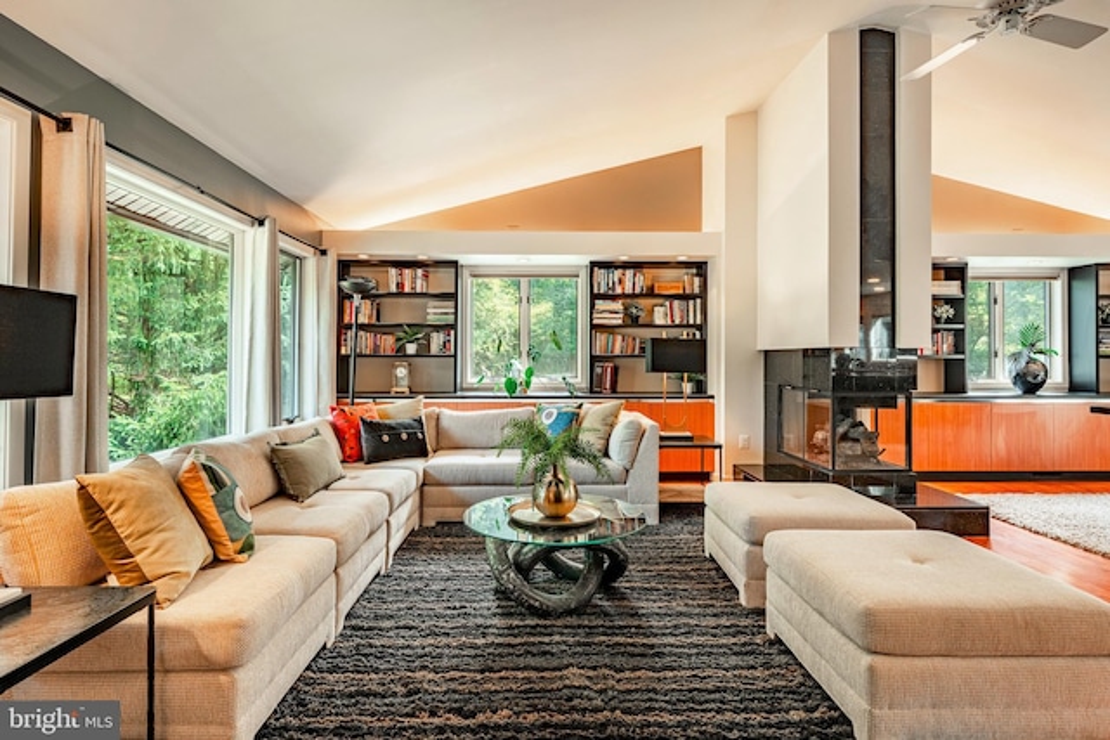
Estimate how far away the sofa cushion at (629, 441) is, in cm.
431.6
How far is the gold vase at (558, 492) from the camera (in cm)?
285.5
